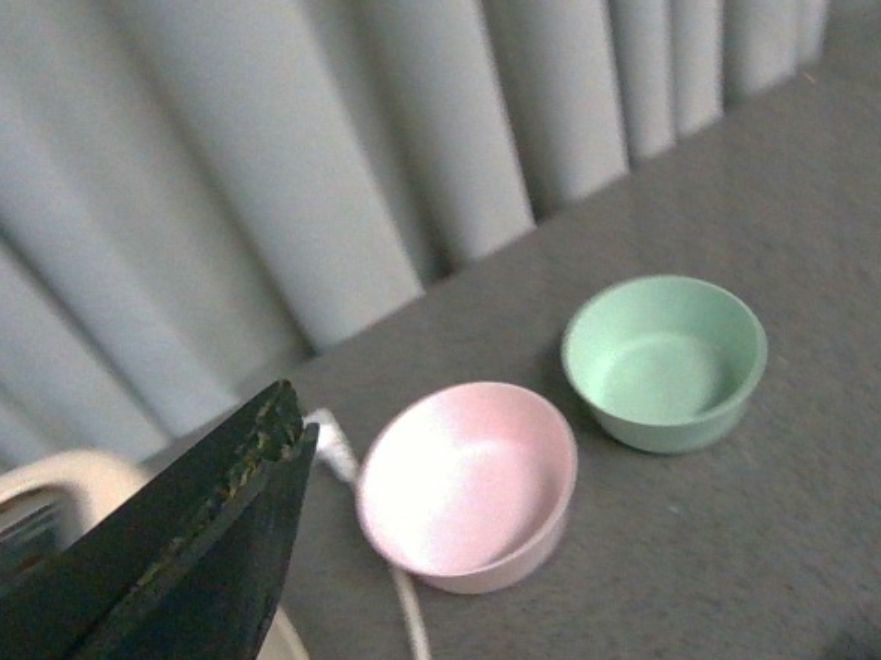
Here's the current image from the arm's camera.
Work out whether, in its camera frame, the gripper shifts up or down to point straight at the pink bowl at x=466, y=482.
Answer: down
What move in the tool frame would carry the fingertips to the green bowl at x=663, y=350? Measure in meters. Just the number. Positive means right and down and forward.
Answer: 0.083, 0.246, 0.316
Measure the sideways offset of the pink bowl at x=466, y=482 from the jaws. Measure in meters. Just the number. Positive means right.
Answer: -0.046
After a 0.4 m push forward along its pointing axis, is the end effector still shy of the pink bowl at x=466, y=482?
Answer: no
